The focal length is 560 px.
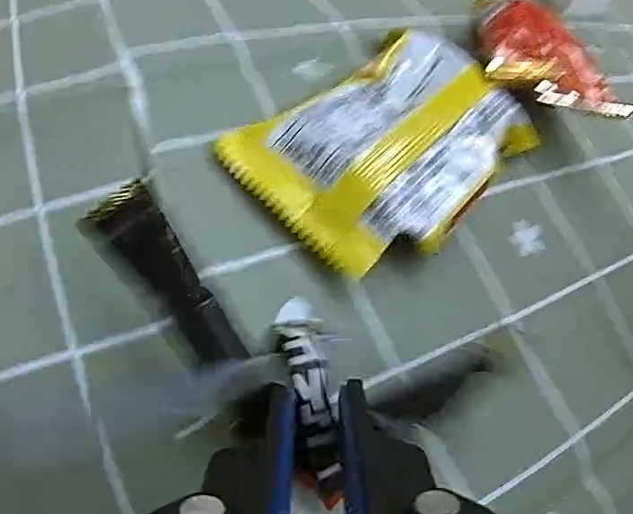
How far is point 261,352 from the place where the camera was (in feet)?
0.520

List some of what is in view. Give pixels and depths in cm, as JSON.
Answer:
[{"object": "dark snack wrapper", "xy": [311, 393], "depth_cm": 12.1}, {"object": "yellow-and-silver snack packet", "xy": [379, 155], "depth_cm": 18.1}, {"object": "red foil wrapper", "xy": [542, 55], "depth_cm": 21.7}, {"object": "black strip wrapper", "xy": [159, 257], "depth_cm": 13.0}]

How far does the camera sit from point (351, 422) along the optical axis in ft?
0.339

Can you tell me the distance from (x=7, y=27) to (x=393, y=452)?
0.215 meters

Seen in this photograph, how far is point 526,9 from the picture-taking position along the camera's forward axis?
0.777ft

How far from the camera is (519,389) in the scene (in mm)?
176

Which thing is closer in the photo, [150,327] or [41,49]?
[150,327]

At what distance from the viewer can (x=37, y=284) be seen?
0.490 ft

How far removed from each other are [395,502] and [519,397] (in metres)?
0.109

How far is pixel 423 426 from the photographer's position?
161 mm

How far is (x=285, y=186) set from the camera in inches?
7.02

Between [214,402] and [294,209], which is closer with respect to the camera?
[214,402]

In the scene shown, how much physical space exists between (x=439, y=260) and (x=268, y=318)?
6.6cm

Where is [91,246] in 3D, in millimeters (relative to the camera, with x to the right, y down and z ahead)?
(-69, -4, 160)

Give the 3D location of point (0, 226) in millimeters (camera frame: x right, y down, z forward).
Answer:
(-99, -10, 154)

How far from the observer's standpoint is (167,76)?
197mm

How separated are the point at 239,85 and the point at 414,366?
122 mm

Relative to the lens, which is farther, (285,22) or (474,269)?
(285,22)
